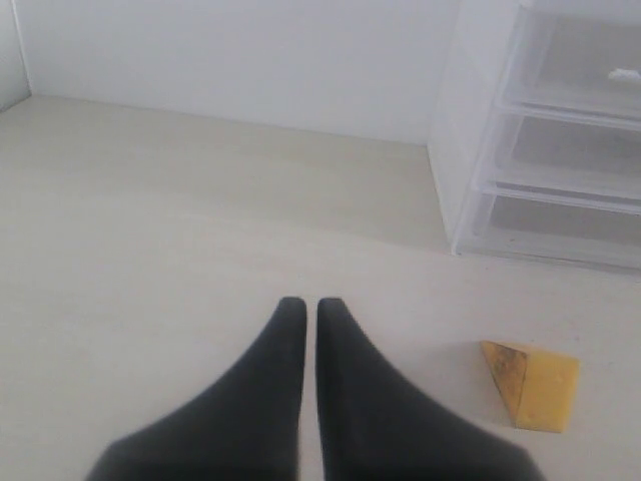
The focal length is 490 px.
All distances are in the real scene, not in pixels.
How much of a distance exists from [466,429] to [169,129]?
64.5 centimetres

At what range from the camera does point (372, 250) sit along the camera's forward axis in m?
0.469

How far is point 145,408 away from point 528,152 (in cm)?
35.6

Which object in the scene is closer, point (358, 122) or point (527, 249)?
point (527, 249)

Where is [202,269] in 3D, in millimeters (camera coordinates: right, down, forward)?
(-100, 44, 424)

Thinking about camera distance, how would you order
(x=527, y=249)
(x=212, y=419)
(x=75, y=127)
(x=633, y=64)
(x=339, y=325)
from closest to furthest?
(x=212, y=419) → (x=339, y=325) → (x=633, y=64) → (x=527, y=249) → (x=75, y=127)

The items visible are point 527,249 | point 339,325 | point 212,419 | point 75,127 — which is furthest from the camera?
point 75,127

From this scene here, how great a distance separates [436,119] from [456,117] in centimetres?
10.7

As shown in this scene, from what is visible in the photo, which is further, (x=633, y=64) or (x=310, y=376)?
(x=633, y=64)

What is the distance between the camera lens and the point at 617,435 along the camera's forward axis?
32.3 centimetres

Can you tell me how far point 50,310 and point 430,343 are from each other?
28.5 cm

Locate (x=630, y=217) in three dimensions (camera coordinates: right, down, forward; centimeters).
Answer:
(27.7, 0.0, 44.3)

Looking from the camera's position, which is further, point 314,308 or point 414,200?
point 414,200

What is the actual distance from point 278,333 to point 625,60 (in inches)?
15.54

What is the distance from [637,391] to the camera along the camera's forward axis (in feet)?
1.168

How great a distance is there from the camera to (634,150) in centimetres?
41.4

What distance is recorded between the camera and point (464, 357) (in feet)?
1.205

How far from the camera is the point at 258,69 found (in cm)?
64.7

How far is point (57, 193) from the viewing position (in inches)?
19.73

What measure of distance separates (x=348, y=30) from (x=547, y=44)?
0.287 metres

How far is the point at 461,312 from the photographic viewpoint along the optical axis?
408mm

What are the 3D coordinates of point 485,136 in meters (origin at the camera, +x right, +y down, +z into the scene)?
(0.141, -0.069, 0.419)

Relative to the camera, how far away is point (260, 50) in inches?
24.94
